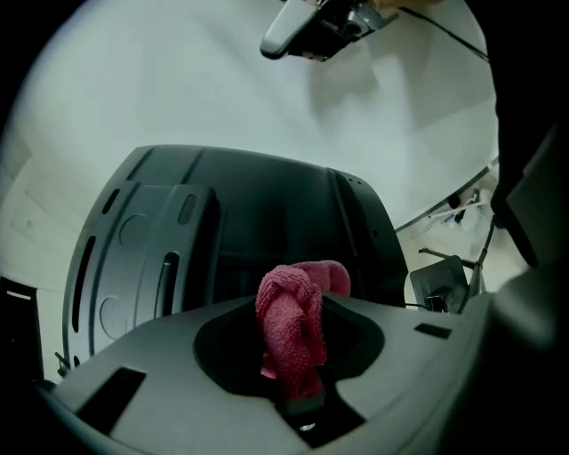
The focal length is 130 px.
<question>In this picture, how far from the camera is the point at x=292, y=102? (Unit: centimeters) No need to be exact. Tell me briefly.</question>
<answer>Roughly 31 cm from the viewpoint.</answer>
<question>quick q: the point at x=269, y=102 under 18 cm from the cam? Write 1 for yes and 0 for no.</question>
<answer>0</answer>
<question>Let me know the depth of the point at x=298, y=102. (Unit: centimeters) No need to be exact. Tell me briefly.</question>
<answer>About 31 cm.</answer>
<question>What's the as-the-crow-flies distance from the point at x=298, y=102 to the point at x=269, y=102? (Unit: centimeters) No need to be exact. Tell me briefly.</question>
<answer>It's about 8 cm.</answer>
